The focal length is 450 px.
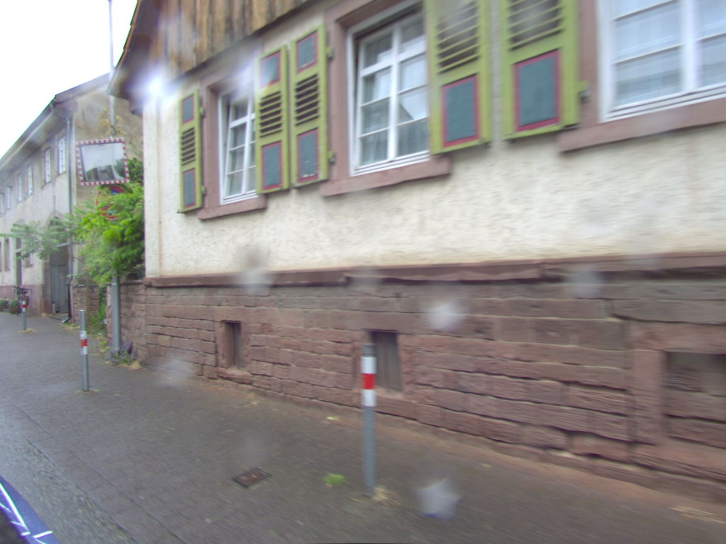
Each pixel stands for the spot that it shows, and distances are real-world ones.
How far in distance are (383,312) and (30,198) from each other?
71.8 feet

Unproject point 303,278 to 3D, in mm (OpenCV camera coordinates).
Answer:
(-590, 59, 4523)

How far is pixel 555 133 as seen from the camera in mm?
3056

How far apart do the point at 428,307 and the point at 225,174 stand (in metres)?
3.60

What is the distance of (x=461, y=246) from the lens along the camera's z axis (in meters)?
3.49

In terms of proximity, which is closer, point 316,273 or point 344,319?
point 344,319

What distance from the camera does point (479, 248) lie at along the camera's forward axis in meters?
3.40

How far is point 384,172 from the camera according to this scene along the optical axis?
3.95 meters

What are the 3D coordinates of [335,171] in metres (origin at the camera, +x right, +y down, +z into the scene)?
(-0.27, -0.94, 4.36)

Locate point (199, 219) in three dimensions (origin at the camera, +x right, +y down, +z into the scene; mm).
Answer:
(-2109, -660, 5848)

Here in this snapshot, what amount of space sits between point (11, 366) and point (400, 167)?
25.5 feet

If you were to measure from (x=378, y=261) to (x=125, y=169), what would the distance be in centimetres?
553

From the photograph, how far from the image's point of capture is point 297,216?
185 inches

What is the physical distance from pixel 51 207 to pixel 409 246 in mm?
18068

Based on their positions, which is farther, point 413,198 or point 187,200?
point 187,200

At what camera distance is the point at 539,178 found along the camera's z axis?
3.12m

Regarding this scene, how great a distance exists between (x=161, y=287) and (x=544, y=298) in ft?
17.4

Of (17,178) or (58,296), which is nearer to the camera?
(58,296)

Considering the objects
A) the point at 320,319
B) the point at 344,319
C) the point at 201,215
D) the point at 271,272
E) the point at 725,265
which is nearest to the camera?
the point at 725,265

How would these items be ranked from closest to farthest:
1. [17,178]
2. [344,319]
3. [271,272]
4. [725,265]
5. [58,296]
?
[725,265] → [344,319] → [271,272] → [58,296] → [17,178]

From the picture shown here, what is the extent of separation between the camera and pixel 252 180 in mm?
5521

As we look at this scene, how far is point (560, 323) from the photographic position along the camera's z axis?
118 inches

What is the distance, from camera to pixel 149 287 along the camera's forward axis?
6720 millimetres
